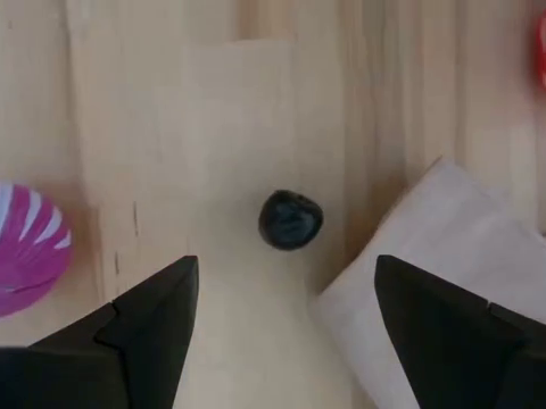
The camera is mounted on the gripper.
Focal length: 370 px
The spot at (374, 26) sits sixteen centimetres from the camera.
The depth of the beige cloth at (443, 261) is fifteen centimetres.
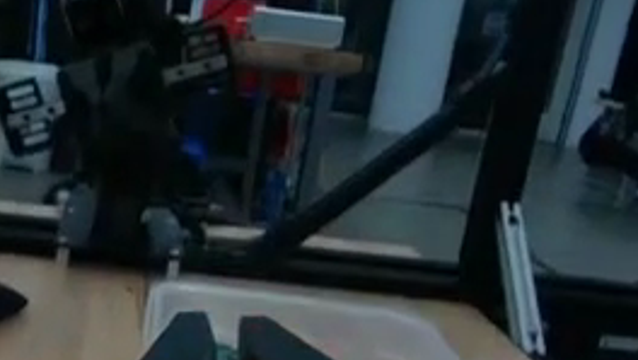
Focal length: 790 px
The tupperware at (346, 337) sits fifty-one centimetres from the camera.
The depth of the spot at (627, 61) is five hundred seventy-one centimetres.
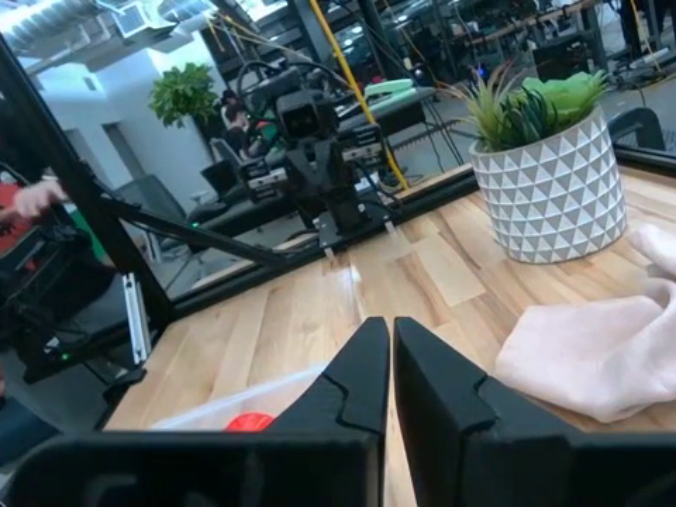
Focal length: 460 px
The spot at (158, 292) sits seventy-eight centimetres from the camera.
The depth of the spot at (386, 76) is one hundred forty-seven centimetres.
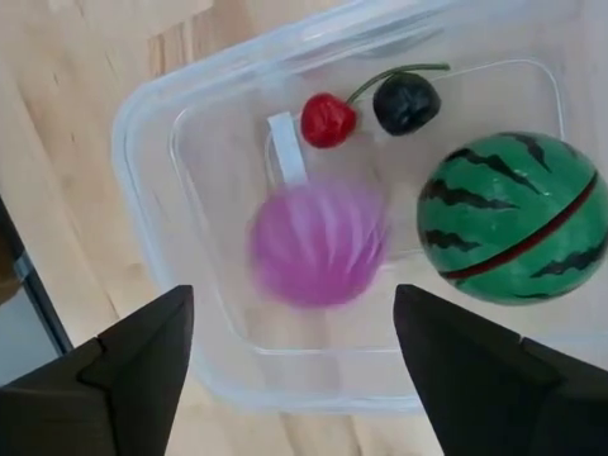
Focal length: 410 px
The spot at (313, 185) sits twenty centimetres from the camera.
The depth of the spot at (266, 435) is twenty-seven centimetres.
